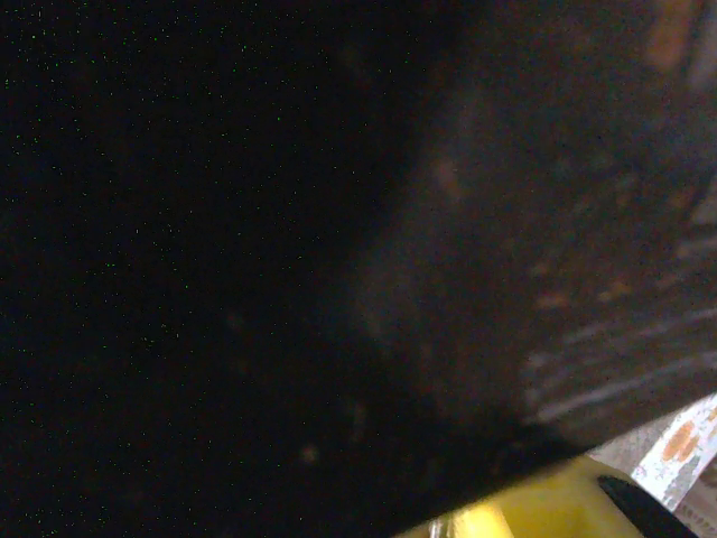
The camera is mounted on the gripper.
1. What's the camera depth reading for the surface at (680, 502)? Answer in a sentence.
The range from the camera to the surface at (680, 502) is 48.6 cm.
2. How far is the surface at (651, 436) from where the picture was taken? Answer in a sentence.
The range from the camera to the surface at (651, 436) is 32.1 cm.
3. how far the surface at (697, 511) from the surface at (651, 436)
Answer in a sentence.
distance from the surface at (697, 511) to the surface at (651, 436) is roughly 25.7 cm
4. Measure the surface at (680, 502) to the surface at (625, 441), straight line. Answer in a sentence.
Taking depth into account, the surface at (680, 502) and the surface at (625, 441) are 29.7 cm apart.
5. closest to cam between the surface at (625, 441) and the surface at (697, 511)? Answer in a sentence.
Of the surface at (625, 441) and the surface at (697, 511), the shallower in depth is the surface at (625, 441).
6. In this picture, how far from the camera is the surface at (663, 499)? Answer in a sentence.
Measured from the camera, the surface at (663, 499) is 40.8 cm away.
